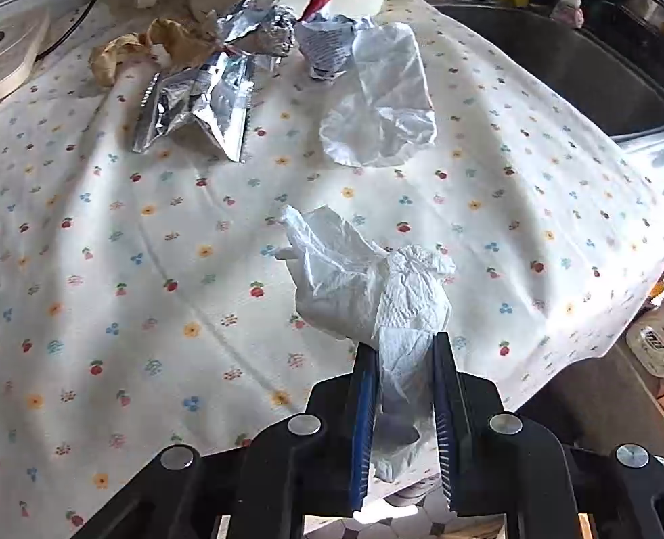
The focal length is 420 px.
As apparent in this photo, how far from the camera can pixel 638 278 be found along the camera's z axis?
24.0 cm

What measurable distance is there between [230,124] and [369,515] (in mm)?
996

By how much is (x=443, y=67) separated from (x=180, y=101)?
223mm

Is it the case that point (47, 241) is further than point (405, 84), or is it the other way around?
point (405, 84)

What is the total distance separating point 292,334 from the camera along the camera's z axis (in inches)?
7.46

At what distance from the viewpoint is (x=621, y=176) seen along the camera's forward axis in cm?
27.1

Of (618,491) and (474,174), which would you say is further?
(474,174)

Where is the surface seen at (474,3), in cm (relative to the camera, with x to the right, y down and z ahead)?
(19.6, -39.2, 49.6)

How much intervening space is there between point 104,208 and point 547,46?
2.171 feet

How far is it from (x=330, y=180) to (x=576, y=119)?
9.18 inches

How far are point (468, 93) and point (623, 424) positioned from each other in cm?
100.0

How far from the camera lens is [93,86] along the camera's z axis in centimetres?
29.3

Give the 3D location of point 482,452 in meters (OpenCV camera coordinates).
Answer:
(0.027, 0.036, 0.071)

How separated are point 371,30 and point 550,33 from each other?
468 millimetres

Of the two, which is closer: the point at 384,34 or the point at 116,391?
the point at 116,391

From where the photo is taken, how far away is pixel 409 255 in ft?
0.408

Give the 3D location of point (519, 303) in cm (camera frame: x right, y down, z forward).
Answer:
(9.8, 1.9, 20.3)

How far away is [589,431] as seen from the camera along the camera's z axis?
0.960 meters

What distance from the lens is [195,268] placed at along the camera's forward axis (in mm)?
204

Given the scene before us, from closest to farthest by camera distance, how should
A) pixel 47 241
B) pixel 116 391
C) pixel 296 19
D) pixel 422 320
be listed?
pixel 422 320, pixel 116 391, pixel 47 241, pixel 296 19

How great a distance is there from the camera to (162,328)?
18.1 cm

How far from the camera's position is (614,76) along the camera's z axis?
1.556 feet

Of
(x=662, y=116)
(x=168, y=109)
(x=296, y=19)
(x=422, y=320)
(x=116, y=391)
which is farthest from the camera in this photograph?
(x=662, y=116)
